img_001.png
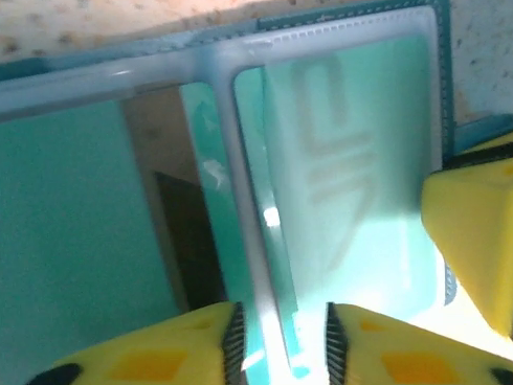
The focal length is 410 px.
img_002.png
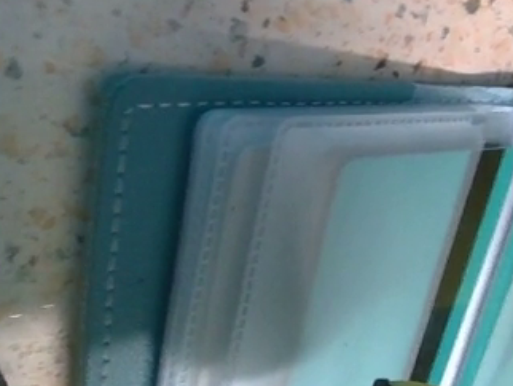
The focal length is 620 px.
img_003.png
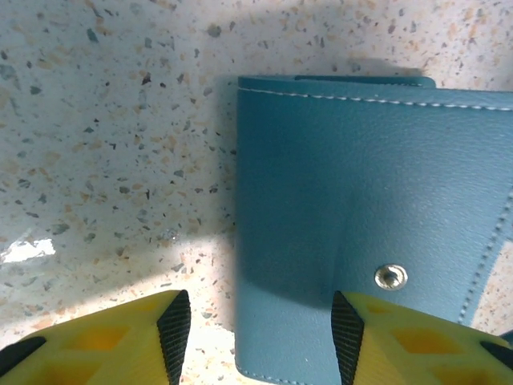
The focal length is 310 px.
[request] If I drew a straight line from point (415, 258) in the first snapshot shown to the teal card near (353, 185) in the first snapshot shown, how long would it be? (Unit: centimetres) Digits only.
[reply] 3.7
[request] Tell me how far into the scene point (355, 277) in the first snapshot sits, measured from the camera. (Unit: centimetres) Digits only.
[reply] 11.5
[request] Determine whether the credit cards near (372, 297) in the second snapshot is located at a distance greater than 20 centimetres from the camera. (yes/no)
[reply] No.
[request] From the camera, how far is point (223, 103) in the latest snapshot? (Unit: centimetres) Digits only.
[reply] 9.4
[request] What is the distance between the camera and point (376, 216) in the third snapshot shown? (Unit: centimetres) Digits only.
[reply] 8.6
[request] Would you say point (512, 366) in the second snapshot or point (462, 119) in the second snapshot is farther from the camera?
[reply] point (512, 366) in the second snapshot
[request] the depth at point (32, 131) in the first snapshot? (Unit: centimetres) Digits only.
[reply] 7.5
